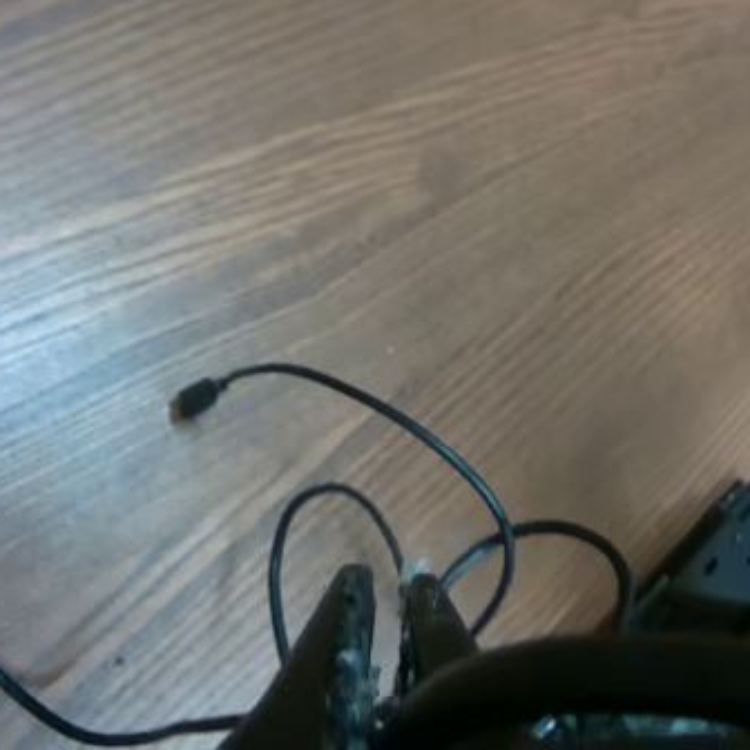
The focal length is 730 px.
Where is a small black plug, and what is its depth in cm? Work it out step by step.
Position in the image: (197, 396)
Edge pixels: (170, 415), (221, 382)
Apparent size = sqrt((221 - 170)**2 + (415 - 382)**2) = 61 px
Physical size ~ 3.0 cm
Distance from the camera = focal length * physical size / apparent size = 730 * 3.0 / 61 = 35.9 cm
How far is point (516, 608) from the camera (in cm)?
44.6
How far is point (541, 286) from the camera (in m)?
0.501
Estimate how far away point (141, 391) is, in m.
0.363
